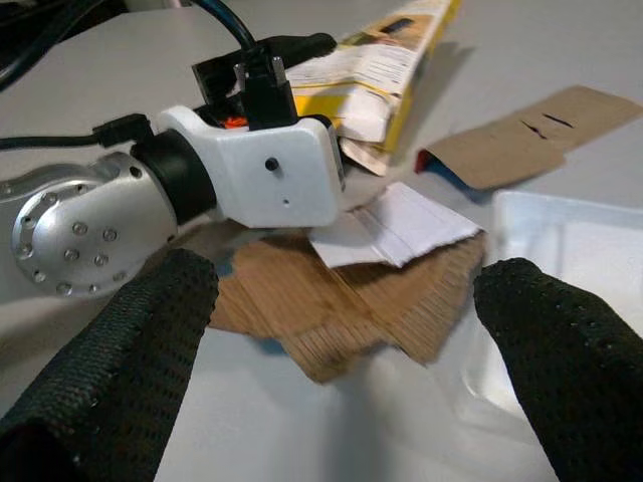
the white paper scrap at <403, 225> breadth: 2.4 inches.
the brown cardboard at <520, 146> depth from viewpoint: 9.6 inches.
